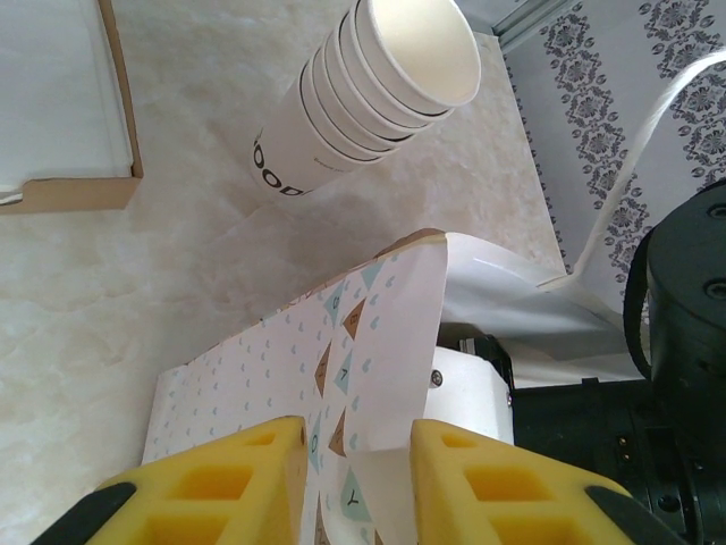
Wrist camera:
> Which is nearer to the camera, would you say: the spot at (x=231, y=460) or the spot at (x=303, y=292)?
The spot at (x=231, y=460).
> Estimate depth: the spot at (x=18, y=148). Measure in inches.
9.6 in.
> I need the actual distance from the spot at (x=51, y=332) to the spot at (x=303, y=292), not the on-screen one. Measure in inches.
7.4 in.
